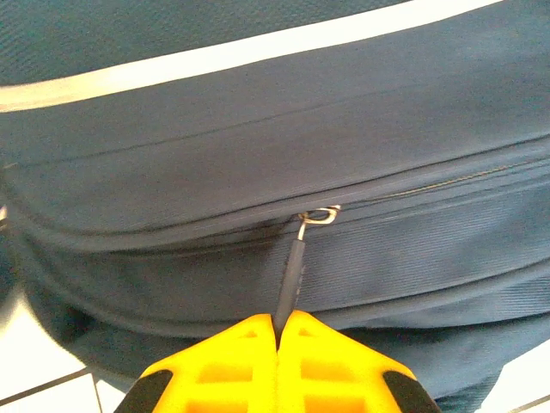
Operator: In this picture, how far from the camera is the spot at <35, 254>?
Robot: 13.5 cm.
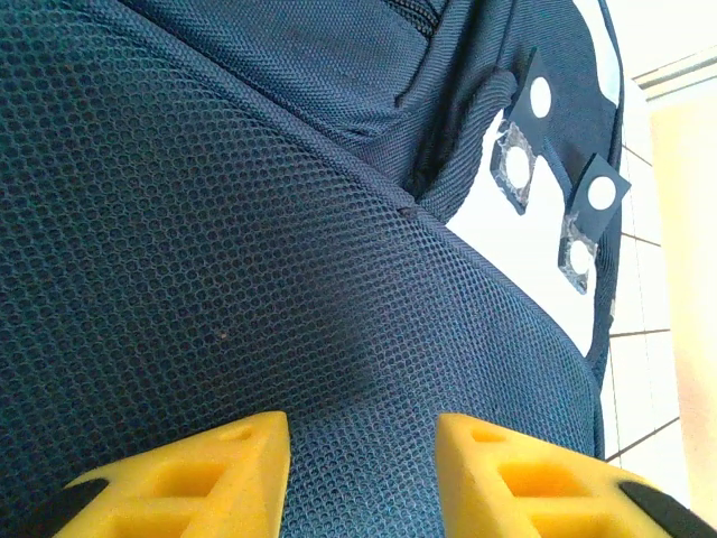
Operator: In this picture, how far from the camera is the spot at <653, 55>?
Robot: 53.3 cm.
